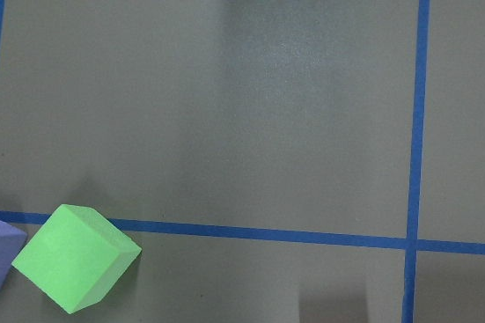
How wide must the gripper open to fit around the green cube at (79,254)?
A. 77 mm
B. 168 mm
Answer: A.
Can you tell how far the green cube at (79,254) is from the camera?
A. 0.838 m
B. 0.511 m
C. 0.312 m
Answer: C.
